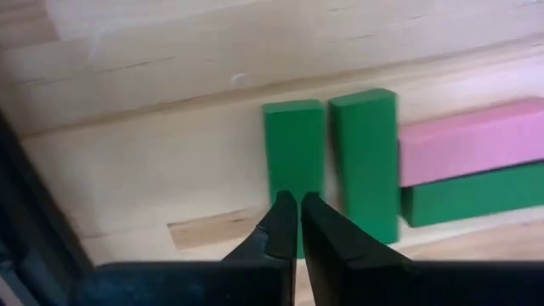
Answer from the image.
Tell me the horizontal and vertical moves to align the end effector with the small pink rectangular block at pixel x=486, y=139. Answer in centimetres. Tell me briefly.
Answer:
Adjust 7.9 centimetres right and 2.3 centimetres up.
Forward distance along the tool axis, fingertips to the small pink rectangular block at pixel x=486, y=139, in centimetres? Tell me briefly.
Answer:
The small pink rectangular block at pixel x=486, y=139: 1.3 centimetres.
